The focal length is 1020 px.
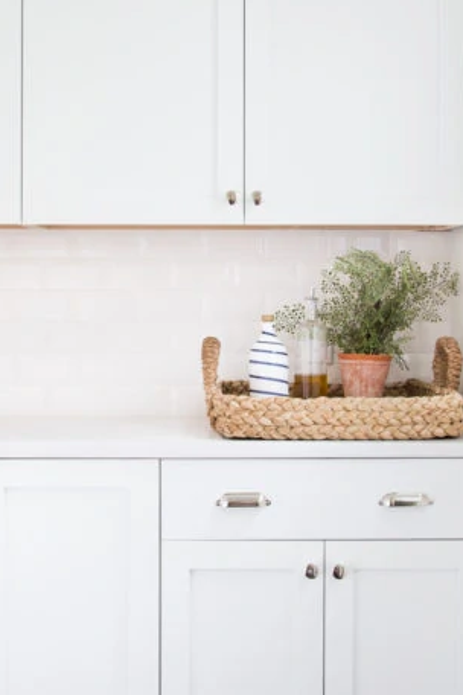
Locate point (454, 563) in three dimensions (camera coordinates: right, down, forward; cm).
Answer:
(46, 44, 218)

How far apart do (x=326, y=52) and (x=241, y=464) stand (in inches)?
36.5

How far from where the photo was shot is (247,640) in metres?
2.18

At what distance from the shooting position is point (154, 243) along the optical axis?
2567 mm

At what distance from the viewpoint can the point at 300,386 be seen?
239 centimetres

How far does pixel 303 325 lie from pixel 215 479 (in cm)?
44

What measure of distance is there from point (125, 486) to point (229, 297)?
0.64 metres

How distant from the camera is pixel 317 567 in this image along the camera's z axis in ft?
7.10

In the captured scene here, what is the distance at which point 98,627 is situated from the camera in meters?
2.16

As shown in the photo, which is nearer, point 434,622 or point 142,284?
point 434,622

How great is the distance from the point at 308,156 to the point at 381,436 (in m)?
0.64

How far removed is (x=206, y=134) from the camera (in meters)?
2.26

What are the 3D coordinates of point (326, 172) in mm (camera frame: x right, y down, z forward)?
(213, -392, 2274)

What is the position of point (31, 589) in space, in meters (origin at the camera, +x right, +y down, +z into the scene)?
(-0.42, 0.50, 2.15)

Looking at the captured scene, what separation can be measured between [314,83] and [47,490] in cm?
106

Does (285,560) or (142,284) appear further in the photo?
(142,284)

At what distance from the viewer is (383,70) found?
89.0 inches

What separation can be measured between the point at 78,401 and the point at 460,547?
39.3 inches

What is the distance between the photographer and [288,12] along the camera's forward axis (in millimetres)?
2244

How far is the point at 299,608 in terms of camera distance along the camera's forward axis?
2.17 metres
